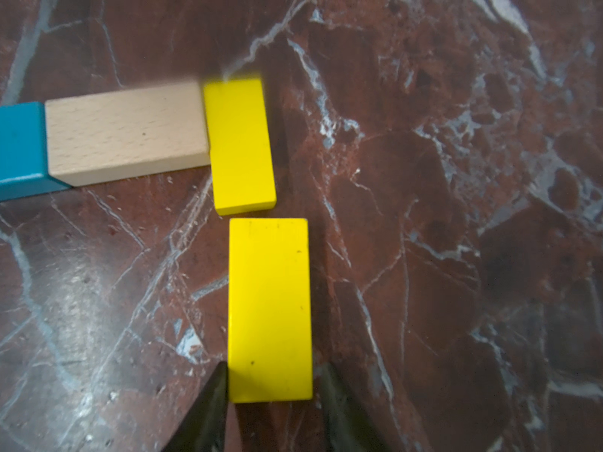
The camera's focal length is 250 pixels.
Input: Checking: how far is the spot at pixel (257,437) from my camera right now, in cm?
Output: Its depth is about 9.8 cm.
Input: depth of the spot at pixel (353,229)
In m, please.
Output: Estimated at 0.117 m.
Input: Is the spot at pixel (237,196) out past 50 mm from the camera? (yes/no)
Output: yes
